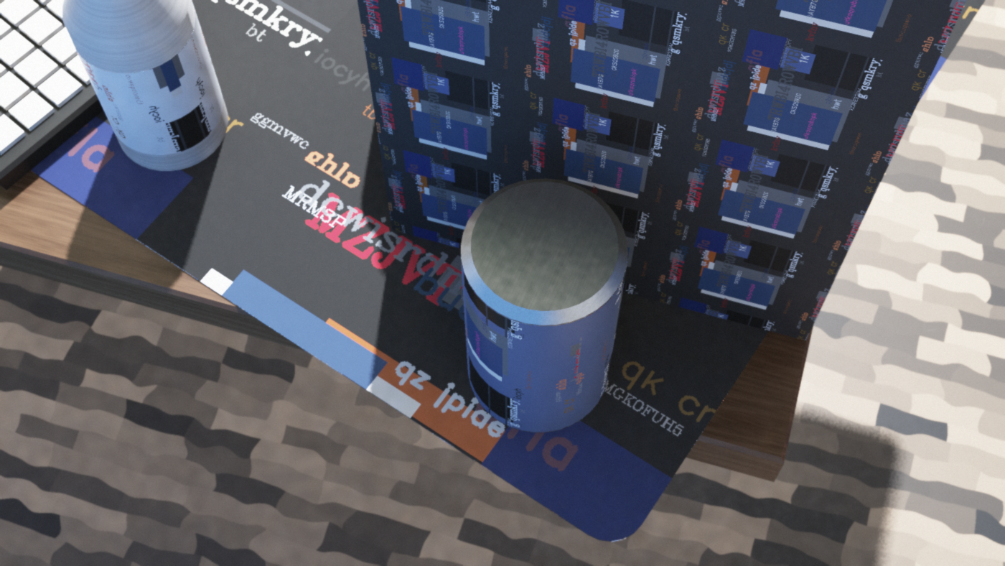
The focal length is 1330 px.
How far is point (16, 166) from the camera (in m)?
0.670
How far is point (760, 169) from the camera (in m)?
0.526
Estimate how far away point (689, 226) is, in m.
0.579
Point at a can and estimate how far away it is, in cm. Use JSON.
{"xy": [541, 302], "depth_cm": 51.1}
